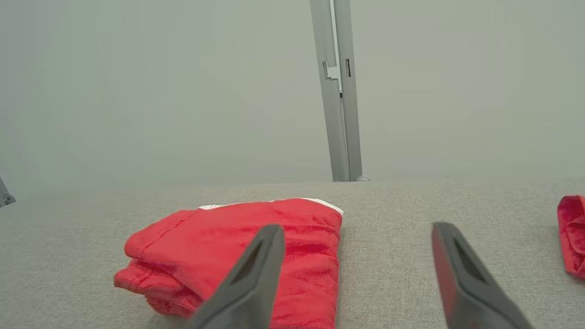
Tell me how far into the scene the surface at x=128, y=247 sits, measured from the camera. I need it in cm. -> 30.1 centimetres
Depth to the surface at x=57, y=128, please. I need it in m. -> 1.058 metres
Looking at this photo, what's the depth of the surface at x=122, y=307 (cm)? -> 34.0 centimetres
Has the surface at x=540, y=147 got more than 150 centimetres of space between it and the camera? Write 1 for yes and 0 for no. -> 0
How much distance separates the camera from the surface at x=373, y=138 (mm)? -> 829 millimetres
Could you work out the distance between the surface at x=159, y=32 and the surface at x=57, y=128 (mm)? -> 417 millimetres
